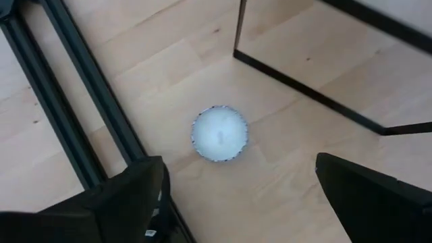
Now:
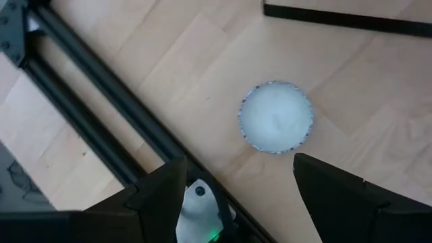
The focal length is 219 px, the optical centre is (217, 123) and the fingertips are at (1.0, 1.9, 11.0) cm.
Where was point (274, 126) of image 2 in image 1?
[217, 140]
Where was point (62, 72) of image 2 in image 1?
[41, 39]
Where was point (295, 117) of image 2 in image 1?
[234, 137]
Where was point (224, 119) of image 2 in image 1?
[179, 125]
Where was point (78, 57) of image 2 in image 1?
[65, 33]
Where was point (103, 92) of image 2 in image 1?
[78, 70]
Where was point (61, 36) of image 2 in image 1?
[54, 9]
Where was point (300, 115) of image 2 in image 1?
[238, 136]
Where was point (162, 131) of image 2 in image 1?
[124, 120]
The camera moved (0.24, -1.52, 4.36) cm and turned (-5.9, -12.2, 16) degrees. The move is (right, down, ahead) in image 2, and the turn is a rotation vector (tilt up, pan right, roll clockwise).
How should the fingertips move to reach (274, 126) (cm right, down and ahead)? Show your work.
Match in image 1: (217, 140)
Lens distortion: small
Without the rotation = (217, 140) rotated by (5.9, 12.2, -16) degrees = (265, 110)
Shift in y = 110 - 126 = -16 px
Pixels from centre = 110 - 123 = -13 px
Depth = (focal length · move down - pixels from centre · move ahead) / shift = (219 · (-1.52) - (-13) · 4.36) / (-16) = (-332.88 - (-56.68)) / (-16) = -276.2 / (-16) = 17.3 cm
Right of the camera = (x - centre x) · depth / focal length = (274 - 217) · 17.3 / 219 = 4.5 cm
Down from the camera = (y - centre y) · depth / focal length = (126 - 123) · 17.3 / 219 = 0.2 cm
Offset = (right, down, depth) - fingertips = (4.5, 0.2, 17.3) - (1.0, 1.9, 11.0) = (3.5, -1.7, 6.3) cm
Would the fingertips close on that exact spot? no
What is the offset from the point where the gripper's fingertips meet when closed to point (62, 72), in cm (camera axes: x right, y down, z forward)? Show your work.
Match in image 1: (41, 39)
Lens distortion: small
Without the rotation = (41, 39) rotated by (5.9, 12.2, -16) degrees = (87, 67)
Shift in x = 87 - 62 = 25 px
Pixels from centre = 87 - 217 = -130 px
Depth = (focal length · move right - pixels from centre · move ahead) / shift = (219 · 0.24 - (-130) · 4.36) / 25 = (52.56 - (-566.8)) / 25 = 619.36 / 25 = 24.8 cm
Right of the camera ≈ -17.8 cm
Down from the camera ≈ -5.9 cm
Offset = (right, down, depth) - fingertips = (-17.8, -5.9, 24.8) - (1.0, 1.9, 11.0) = (-18.8, -7.8, 13.8) cm
Would the fingertips close on that exact spot? no
